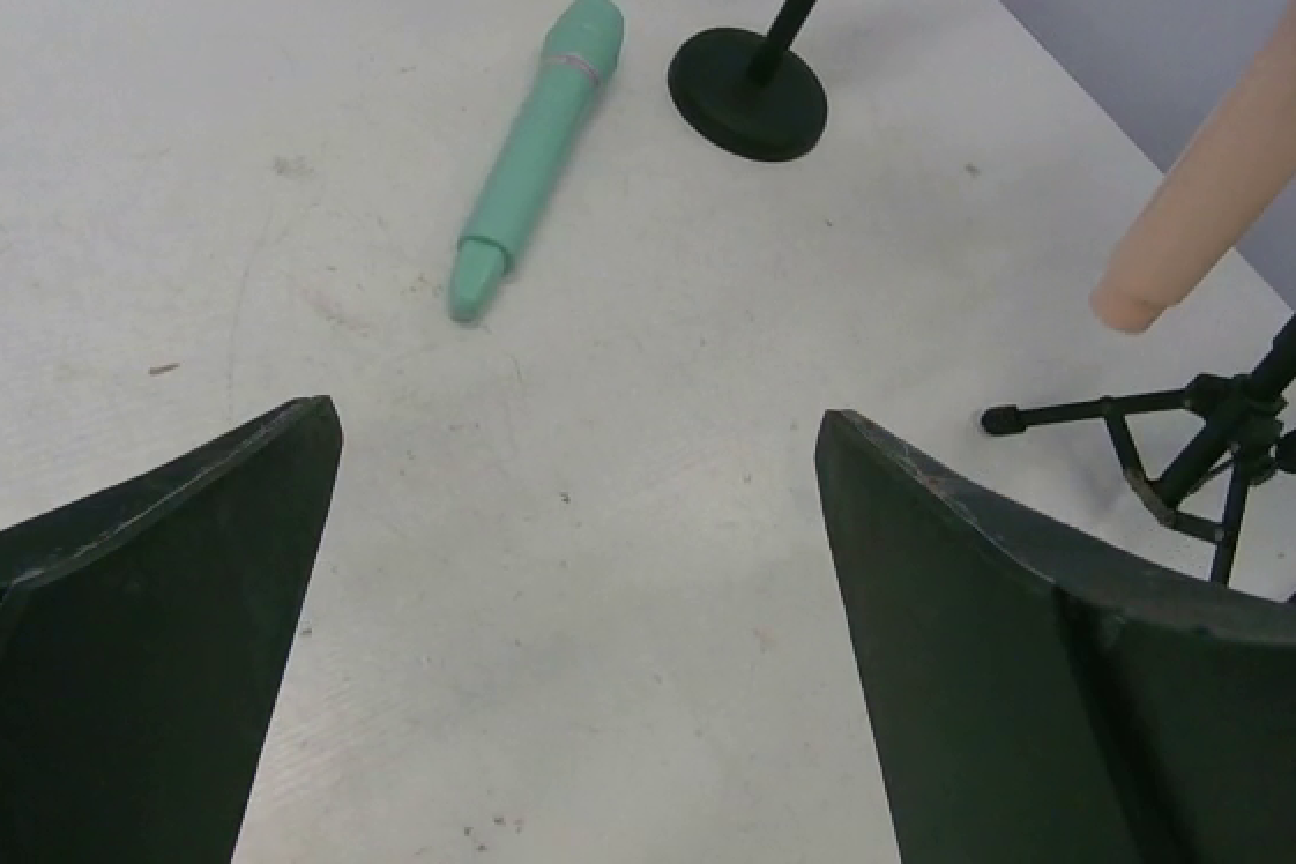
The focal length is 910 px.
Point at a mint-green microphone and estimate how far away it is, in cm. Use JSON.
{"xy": [578, 54], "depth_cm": 51.9}
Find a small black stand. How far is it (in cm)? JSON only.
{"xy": [749, 95], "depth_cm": 58.2}
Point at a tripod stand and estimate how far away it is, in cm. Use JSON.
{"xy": [1241, 437], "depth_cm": 40.8}
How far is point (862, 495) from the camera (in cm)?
12.4
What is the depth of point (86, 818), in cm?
8.1
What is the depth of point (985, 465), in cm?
49.5
